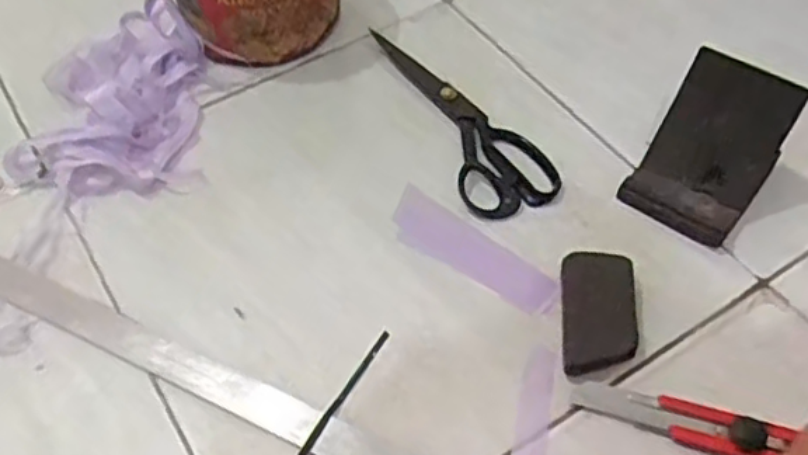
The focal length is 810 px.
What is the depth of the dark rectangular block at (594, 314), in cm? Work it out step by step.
Endpoints: (597, 252), (599, 371)
True size ≈ 8.2 cm
Size in the image = √((599 − 597)² + (371 − 252)²) = 119 px
Depth = focal length × true size / size in the image = 810 × 8.2 / 119 = 55.8 cm
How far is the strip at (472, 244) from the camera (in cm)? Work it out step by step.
Endpoints: (396, 206), (548, 307)
True size ≈ 13.7 cm
Size in the image = √((548 − 396)² + (307 − 206)²) = 182 px
Depth = focal length × true size / size in the image = 810 × 13.7 / 182 = 61.0 cm
